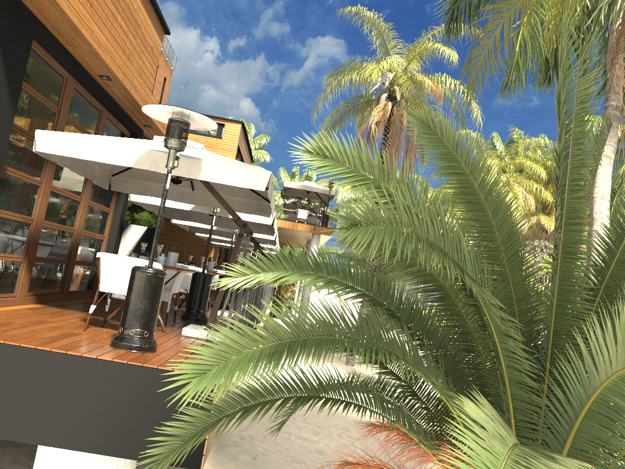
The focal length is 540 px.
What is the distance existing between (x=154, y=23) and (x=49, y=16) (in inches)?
157

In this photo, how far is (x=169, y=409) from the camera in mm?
4155

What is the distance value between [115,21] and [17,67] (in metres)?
2.53

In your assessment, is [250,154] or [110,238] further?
[250,154]

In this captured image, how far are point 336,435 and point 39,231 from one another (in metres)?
6.36

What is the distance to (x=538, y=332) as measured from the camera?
3996 mm

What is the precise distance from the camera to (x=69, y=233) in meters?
7.50

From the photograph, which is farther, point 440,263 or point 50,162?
point 50,162

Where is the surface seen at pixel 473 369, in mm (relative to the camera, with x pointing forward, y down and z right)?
(4288, 1153, 1279)

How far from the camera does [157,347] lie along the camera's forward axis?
5.09 m

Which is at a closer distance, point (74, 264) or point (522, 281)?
point (522, 281)

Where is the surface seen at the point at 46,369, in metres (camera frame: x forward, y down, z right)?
(4.13, 1.11, -2.03)

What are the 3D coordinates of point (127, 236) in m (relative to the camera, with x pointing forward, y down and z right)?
(10.58, 0.23, -3.62)

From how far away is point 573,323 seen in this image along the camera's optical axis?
3.46m

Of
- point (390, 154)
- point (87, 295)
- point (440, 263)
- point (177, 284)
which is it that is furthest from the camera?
point (390, 154)

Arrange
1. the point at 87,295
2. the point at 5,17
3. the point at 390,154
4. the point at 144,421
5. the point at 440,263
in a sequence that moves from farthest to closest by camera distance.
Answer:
1. the point at 390,154
2. the point at 87,295
3. the point at 5,17
4. the point at 144,421
5. the point at 440,263

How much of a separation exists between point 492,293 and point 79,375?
3.19 metres

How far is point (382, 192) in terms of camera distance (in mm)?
3875

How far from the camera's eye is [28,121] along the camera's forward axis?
5887mm

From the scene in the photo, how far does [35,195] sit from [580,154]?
5.78 m

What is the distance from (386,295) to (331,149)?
4.11 ft

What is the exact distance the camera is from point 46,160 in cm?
643

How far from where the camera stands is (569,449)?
10.8 ft
